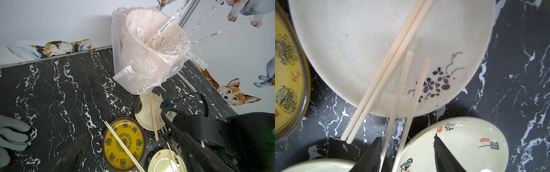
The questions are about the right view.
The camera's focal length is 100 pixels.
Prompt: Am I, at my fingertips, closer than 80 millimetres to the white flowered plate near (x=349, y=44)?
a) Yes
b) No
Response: b) No

